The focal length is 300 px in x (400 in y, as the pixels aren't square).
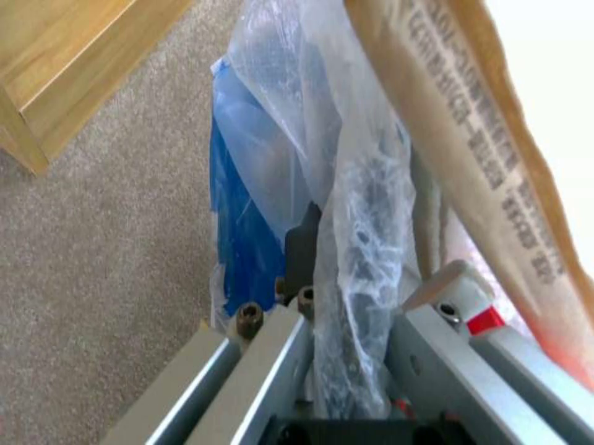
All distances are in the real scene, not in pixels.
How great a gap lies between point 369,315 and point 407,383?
19mm

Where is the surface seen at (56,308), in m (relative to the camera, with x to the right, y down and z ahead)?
(-0.260, 0.069, 0.324)

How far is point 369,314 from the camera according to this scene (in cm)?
9.1

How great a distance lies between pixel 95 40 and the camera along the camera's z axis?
32.1cm

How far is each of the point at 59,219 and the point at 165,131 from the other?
14.7 cm

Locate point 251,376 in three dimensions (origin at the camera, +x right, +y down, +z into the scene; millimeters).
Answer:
(-11, 28, 75)

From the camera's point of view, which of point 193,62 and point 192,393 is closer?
point 192,393

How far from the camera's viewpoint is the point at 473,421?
6.8cm

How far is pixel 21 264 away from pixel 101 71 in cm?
18.2

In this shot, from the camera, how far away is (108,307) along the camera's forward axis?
344mm

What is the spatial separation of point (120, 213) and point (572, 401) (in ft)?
1.35

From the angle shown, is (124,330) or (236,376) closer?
(236,376)

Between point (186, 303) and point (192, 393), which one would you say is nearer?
point (192, 393)

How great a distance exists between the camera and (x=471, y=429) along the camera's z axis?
0.07 meters

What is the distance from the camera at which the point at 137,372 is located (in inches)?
13.49

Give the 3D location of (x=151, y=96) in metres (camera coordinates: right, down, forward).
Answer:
(-0.199, -0.133, 0.413)

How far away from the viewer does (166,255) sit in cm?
38.1

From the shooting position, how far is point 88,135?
37.0 centimetres

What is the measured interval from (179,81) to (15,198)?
0.22m

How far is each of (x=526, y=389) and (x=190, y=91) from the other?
45.5 cm

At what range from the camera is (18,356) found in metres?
0.30

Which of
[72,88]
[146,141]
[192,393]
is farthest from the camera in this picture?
[146,141]

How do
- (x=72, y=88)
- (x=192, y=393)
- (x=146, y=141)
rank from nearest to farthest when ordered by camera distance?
(x=192, y=393)
(x=72, y=88)
(x=146, y=141)
